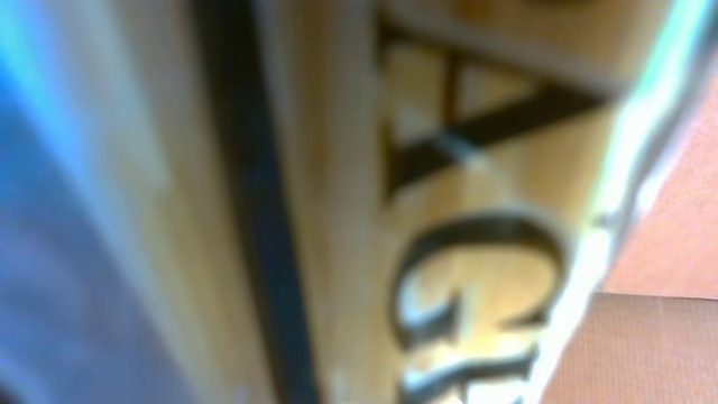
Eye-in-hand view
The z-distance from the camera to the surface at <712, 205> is 32.7 cm.
